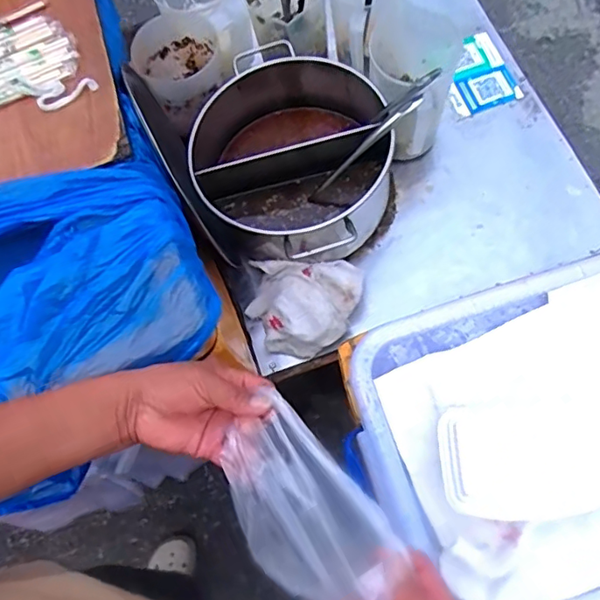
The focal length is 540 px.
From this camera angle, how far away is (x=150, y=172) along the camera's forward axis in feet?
2.063

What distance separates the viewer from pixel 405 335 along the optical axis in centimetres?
68.6

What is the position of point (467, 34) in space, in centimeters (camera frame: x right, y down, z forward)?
(31.6, -50.1, 102.6)

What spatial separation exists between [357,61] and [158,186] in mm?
425

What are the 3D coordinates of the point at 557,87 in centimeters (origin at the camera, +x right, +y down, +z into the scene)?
(82.0, -67.8, 173.2)

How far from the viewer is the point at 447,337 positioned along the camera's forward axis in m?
0.687

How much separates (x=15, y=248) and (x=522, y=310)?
63.9cm

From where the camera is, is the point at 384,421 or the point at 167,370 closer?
the point at 167,370

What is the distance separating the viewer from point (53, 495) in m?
0.651

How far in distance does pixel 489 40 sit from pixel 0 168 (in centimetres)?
87.2

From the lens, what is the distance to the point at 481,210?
91.0 cm

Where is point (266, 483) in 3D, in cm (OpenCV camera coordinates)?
(-2.7, 14.8, 44.1)

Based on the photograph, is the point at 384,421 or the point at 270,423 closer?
the point at 270,423

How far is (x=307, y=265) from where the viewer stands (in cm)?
83.7

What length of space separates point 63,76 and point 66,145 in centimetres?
9.7

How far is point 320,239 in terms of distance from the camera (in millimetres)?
811

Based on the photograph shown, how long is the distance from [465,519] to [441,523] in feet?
0.091

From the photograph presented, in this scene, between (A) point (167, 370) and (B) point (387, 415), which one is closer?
(A) point (167, 370)

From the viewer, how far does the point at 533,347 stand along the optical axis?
2.224 feet

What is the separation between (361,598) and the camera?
1.355 ft

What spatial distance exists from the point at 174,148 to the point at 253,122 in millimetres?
141

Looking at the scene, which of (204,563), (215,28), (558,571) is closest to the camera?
(558,571)

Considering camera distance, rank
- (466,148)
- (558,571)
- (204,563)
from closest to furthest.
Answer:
(558,571)
(466,148)
(204,563)
